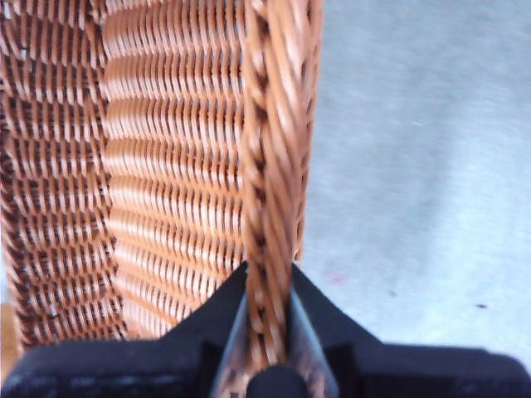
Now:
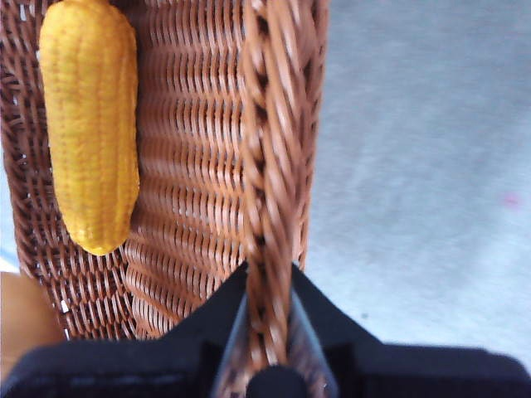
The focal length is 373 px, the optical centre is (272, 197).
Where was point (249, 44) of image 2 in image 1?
moved
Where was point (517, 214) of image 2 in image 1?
[343, 289]
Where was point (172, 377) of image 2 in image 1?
on the gripper
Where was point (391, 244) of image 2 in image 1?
hidden
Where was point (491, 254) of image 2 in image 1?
hidden
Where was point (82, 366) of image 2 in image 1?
on the gripper
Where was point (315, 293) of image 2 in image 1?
on the gripper
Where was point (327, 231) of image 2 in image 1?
hidden
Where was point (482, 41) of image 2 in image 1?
hidden
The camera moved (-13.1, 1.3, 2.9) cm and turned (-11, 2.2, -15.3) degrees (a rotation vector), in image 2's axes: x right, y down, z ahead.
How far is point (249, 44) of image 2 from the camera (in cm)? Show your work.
Match in image 1: it moved, so can't triangulate
Depth by eye ≈ 10.1 cm
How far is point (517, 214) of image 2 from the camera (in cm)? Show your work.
Match in image 1: (343, 289)
Lens distortion: small
Corrected for the turn = (343, 289) rotated by (11, -2.2, 15.3) degrees = (310, 229)
Disparity in x = 310 - 517 = -207 px
Pixels from centre = 310 - 272 = 38 px
Depth = (focal length · move right - pixels from centre · move ahead) / disparity = (373 · (-13.1) - 38 · 2.9) / (-207) = (-4886.3 - 110.2) / (-207) = -4996.5 / (-207) = 24.1 cm
